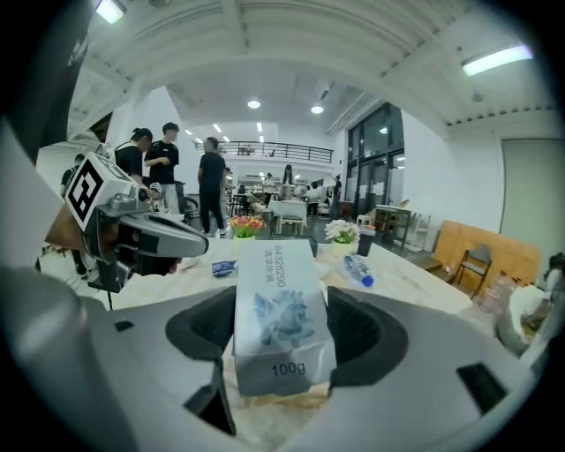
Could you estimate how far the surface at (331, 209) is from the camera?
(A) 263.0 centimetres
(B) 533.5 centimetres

(B) 533.5 centimetres

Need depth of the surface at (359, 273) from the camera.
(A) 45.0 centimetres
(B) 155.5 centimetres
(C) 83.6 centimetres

(A) 45.0 centimetres

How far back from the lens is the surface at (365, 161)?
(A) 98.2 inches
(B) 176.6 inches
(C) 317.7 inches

(B) 176.6 inches

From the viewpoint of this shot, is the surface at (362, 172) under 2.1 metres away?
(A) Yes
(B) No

(B) No

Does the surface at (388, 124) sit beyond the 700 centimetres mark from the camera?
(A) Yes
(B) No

(B) No

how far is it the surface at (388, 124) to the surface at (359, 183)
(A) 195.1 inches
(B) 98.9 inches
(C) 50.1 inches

(B) 98.9 inches

